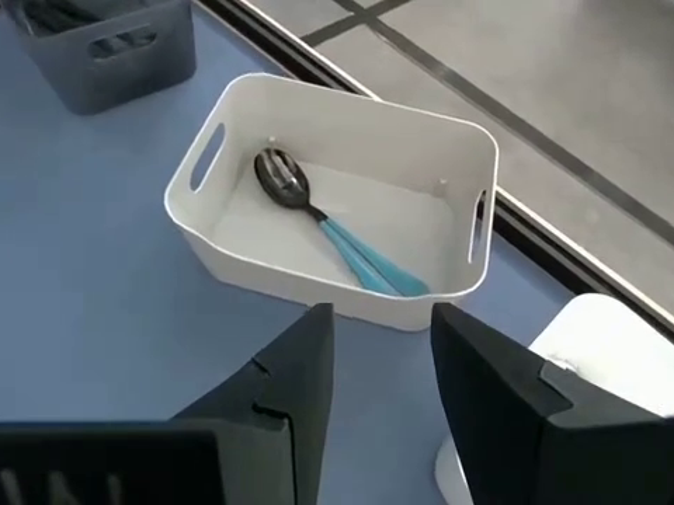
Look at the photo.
Prompt: Say which is nearer to the lens: the spot at x=416, y=432 or the spot at x=254, y=292.
Response: In the depth comparison of the spot at x=416, y=432 and the spot at x=254, y=292, the closer one is the spot at x=416, y=432.

Prompt: In this picture, how far from the camera is the spot at x=250, y=149?
Response: Along the camera's viewing axis, the spot at x=250, y=149 is 37.2 centimeters out.

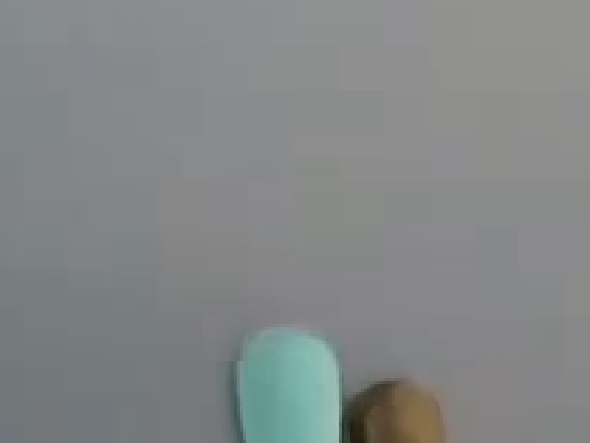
Prompt: In this picture, how far from the camera is the spot at x=481, y=246?
Response: Along the camera's viewing axis, the spot at x=481, y=246 is 17.6 centimeters out.

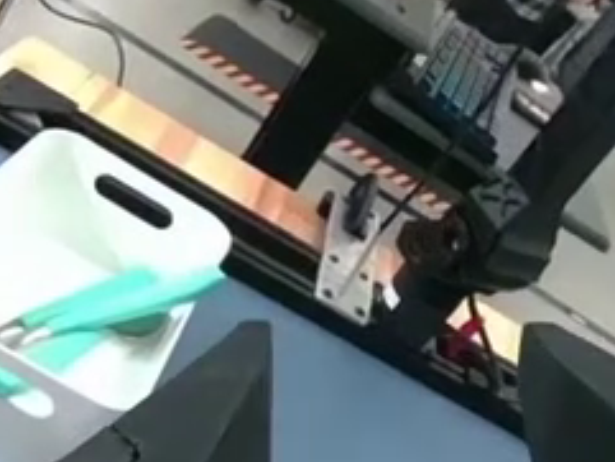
Prompt: In this picture, how far from the camera is the spot at x=182, y=3?
Response: Along the camera's viewing axis, the spot at x=182, y=3 is 314.9 centimeters out.

